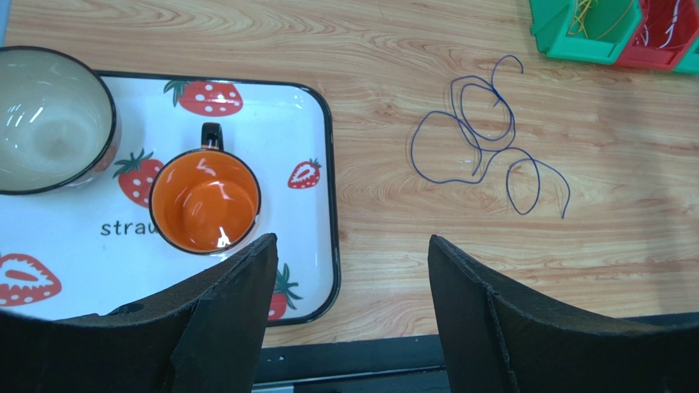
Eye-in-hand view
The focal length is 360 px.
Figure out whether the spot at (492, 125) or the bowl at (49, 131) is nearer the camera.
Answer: the bowl at (49, 131)
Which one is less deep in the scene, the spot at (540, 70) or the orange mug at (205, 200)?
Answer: the orange mug at (205, 200)
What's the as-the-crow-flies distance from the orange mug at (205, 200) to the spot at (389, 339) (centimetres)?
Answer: approx. 25.0 cm
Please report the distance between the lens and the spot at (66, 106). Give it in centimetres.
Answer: approx. 33.4 cm
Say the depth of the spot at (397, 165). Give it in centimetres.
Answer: approx. 44.0 cm
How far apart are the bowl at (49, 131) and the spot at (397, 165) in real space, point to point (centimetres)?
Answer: approx. 36.2 cm
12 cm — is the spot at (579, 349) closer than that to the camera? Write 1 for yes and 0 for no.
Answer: 1
